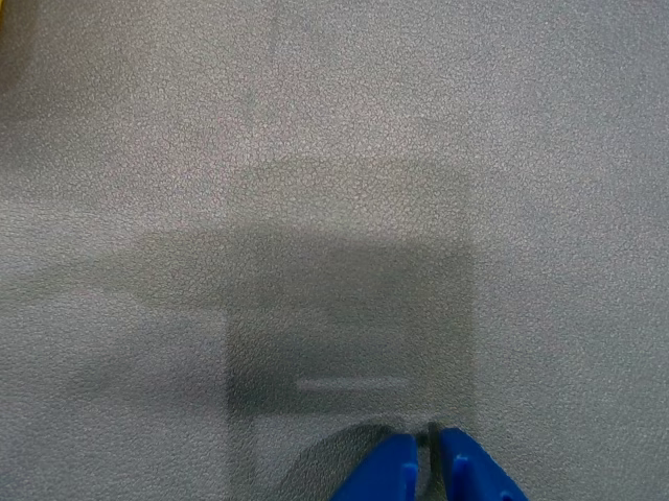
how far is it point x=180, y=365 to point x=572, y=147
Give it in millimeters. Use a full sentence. From point x=180, y=365 to point x=572, y=147 it is 91 millimeters.
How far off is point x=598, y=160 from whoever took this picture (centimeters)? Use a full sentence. Relative to the camera, point x=598, y=160 sits at a depth of 7.6 centimeters.
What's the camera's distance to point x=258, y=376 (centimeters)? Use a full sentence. The distance between the lens and point x=258, y=376 is 7.1 centimeters.
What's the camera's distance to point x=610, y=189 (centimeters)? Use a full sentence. Point x=610, y=189 is at a depth of 7.5 centimeters.
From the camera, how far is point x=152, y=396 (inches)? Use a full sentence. From where the picture was taken, point x=152, y=396 is about 2.8 inches away.
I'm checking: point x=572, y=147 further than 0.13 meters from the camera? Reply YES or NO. NO
